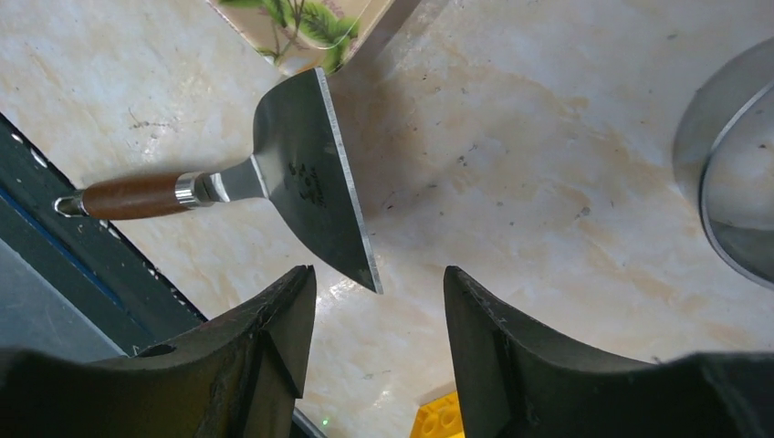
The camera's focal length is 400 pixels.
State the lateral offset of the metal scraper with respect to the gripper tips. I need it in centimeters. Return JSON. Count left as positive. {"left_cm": 3.7}
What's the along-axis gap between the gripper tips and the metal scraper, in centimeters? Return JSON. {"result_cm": 4.8}
